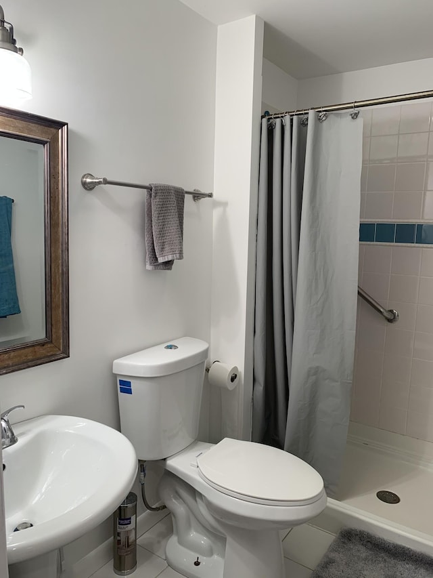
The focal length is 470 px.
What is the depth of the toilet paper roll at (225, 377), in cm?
211.3
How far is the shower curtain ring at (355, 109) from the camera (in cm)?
202.0
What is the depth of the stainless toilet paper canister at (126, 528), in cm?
174.2
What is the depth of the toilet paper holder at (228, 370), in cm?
213.3
